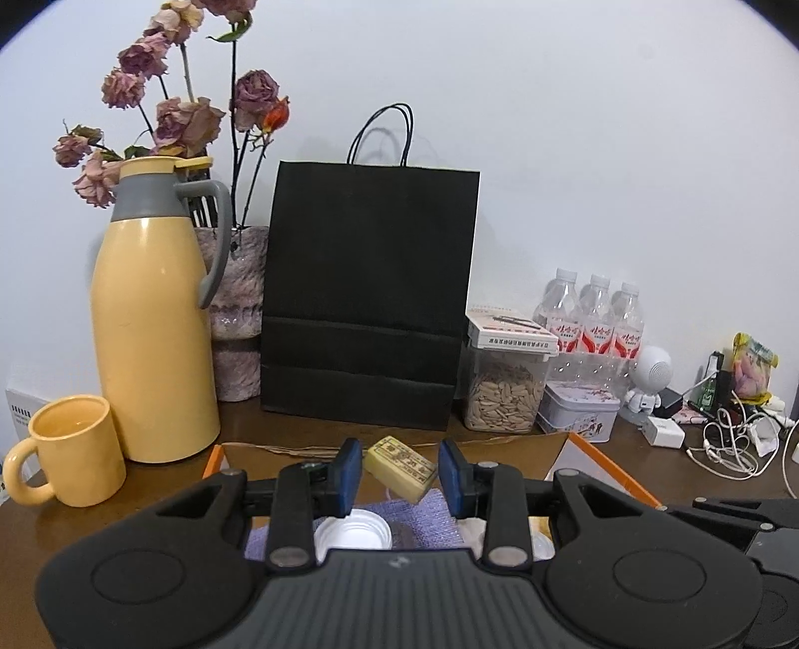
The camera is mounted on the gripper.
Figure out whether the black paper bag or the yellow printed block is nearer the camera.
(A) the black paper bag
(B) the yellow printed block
(B) the yellow printed block
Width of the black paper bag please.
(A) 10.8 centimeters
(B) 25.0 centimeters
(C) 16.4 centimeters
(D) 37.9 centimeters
(B) 25.0 centimeters
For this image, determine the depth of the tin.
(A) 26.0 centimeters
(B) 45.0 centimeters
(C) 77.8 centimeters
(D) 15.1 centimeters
(B) 45.0 centimeters
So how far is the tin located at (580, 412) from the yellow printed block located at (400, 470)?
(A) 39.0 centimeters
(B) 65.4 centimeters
(A) 39.0 centimeters
